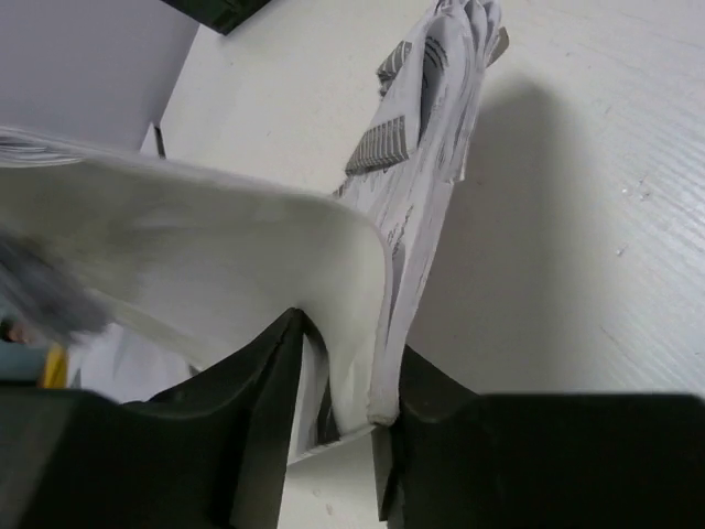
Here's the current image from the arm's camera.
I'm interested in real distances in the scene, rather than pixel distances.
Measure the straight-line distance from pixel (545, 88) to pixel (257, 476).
That's roughly 20.2 centimetres.
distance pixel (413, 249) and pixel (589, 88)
The distance is about 12.9 centimetres.
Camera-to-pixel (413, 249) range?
About 11.6 centimetres.
